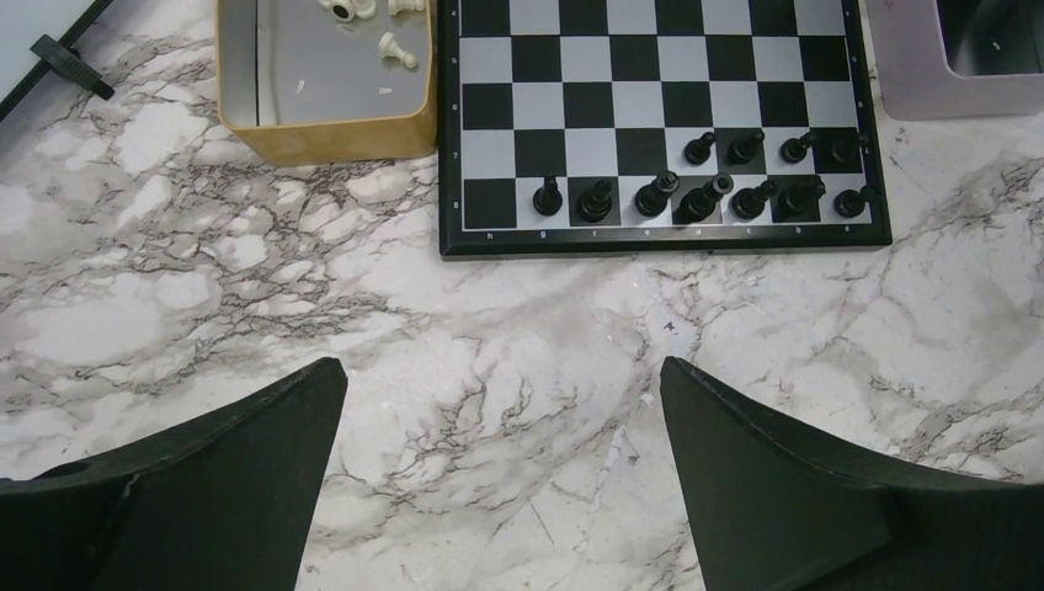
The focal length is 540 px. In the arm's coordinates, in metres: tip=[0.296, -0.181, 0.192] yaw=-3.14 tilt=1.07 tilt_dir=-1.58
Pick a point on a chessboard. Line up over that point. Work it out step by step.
Chessboard: at (658, 126)
Where the gripper would land: (503, 391)
Offset right in the image: about 0.096 m
Offset up in the image: about 0.163 m
Image right, in the arm's axes = (cos(yaw), sin(yaw)) = (cos(-3.14), sin(-3.14)) = (-1.000, -0.002)
Image up, in the arm's axes = (-sin(yaw), cos(yaw)) = (0.002, -1.000)
Move = offset right * image right + offset up * image up = 0.096 * (-1.000, -0.002) + 0.163 * (0.002, -1.000) = (-0.096, -0.163) m
Target = tip + move = (0.296, -0.181) + (-0.096, -0.163) = (0.200, -0.344) m
Distance to move = sqrt((-0.096)^2 + (-0.163)^2) = 0.189 m
Lined up to begin with (within 0.02 m)? 0.189 >= 0.02, so no
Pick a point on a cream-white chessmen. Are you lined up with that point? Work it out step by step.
Cream-white chessmen: at (389, 48)
Where the gripper would land: (503, 391)
Offset right in the image: about -0.074 m
Offset up in the image: about 0.215 m
Image right, in the arm's axes = (cos(yaw), sin(yaw)) = (cos(-3.14), sin(-3.14)) = (-1.000, -0.002)
Image up, in the arm's axes = (-sin(yaw), cos(yaw)) = (0.002, -1.000)
Move = offset right * image right + offset up * image up = -0.074 * (-1.000, -0.002) + 0.215 * (0.002, -1.000) = (0.074, -0.215) m
Target = tip + move = (0.296, -0.181) + (0.074, -0.215) = (0.370, -0.396) m
Distance to move = sqrt(0.074^2 + (-0.215)^2) = 0.227 m
Lined up (within 0.02 m)? 0.227 >= 0.02, so no
